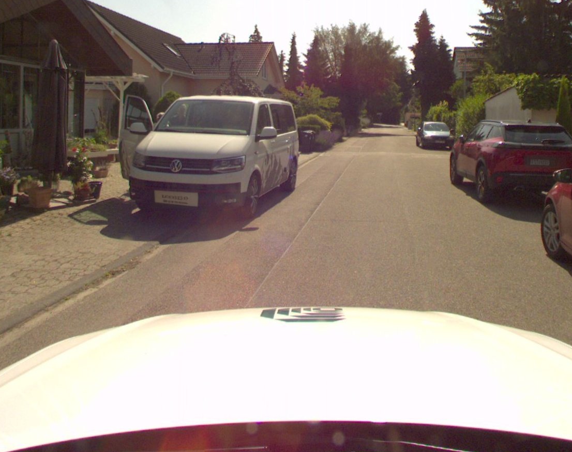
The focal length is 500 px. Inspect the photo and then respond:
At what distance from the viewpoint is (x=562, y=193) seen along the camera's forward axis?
17.1ft

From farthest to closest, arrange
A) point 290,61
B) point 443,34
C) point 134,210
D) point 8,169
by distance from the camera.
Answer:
point 443,34 > point 290,61 > point 8,169 > point 134,210

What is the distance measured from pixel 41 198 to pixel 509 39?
119 feet

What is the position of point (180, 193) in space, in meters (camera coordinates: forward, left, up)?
(7.31, 1.51, 0.48)

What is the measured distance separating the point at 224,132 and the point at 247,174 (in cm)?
75

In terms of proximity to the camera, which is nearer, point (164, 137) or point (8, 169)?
point (164, 137)

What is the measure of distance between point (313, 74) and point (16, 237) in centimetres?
4010

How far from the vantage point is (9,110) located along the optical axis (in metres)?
13.1

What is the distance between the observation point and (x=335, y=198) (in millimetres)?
9226

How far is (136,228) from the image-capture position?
22.6 ft

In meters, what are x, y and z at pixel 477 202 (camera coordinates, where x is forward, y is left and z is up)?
(8.87, -3.36, 0.41)

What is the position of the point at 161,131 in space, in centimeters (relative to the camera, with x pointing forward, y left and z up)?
(769, 193, 145)

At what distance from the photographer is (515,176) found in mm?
8573

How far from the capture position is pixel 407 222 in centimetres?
714

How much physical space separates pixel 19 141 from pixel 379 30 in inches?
1721

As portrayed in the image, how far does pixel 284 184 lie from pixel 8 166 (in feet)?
16.6

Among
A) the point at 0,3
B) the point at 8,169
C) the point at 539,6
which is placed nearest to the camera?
the point at 8,169

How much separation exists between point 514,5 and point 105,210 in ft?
157

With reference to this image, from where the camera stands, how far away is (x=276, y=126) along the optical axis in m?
8.12

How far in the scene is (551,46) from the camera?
36.4 meters

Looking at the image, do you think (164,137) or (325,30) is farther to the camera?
(325,30)

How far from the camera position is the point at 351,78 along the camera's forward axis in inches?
1866

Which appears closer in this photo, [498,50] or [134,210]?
[134,210]
